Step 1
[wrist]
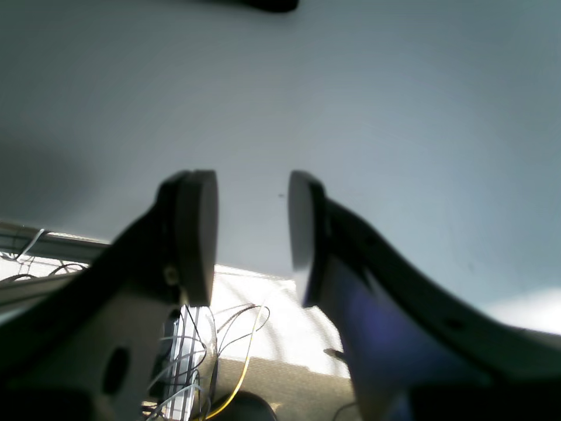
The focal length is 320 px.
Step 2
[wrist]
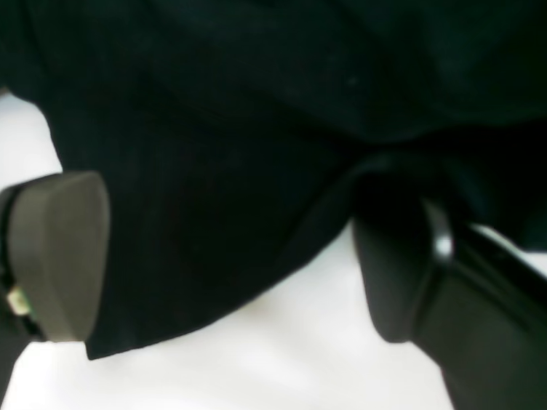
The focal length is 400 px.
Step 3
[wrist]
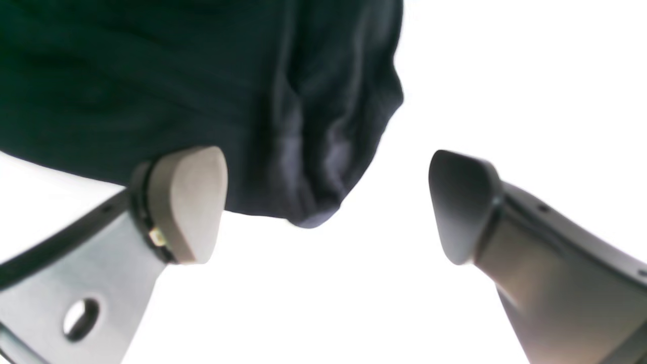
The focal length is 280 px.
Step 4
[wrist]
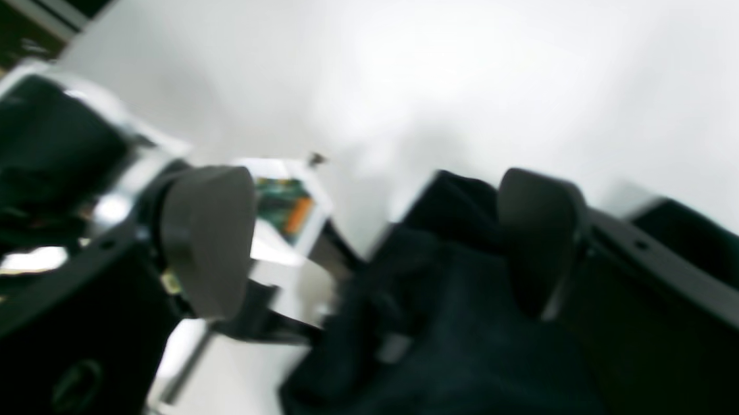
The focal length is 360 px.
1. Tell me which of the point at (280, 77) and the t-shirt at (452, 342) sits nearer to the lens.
the t-shirt at (452, 342)
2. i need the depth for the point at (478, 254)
about 9.1 inches
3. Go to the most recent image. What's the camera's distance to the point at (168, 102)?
about 16.2 inches
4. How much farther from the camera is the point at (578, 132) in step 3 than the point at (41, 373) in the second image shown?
1.3 inches
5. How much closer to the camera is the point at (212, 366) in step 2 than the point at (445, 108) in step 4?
5.5 inches
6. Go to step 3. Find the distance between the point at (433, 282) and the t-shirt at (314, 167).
about 5.3 inches
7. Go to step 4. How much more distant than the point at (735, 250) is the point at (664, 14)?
about 2.5 inches
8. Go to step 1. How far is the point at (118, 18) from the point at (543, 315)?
about 11.3 inches
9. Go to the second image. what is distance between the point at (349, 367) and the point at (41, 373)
about 6.0 inches
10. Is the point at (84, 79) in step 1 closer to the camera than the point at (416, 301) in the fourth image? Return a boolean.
true
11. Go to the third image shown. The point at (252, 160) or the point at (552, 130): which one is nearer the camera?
the point at (252, 160)
